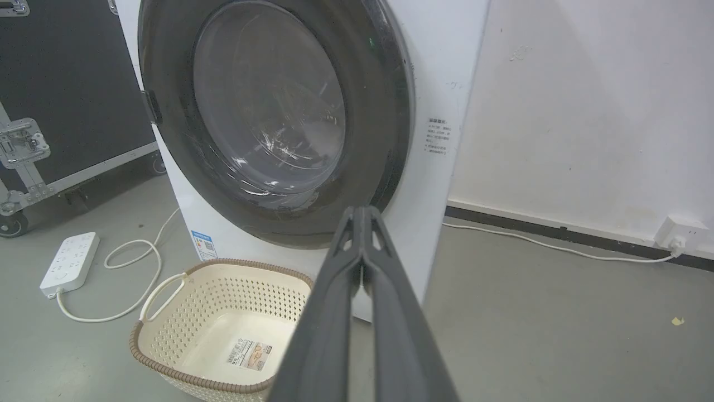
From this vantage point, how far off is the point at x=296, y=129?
Estimated at 0.491 m.
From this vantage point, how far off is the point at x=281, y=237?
Estimated at 0.509 m.
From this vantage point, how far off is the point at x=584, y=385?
Estimated at 0.524 m.
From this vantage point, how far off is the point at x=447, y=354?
Estimated at 0.585 m.
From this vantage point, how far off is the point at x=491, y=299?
Estimated at 0.709 m.
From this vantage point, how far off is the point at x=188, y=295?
Estimated at 0.575 m.
